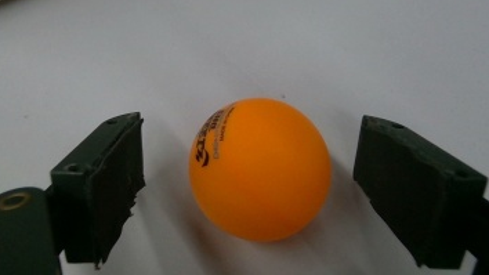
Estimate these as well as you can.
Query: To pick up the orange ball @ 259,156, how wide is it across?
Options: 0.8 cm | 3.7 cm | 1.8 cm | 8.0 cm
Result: 3.7 cm
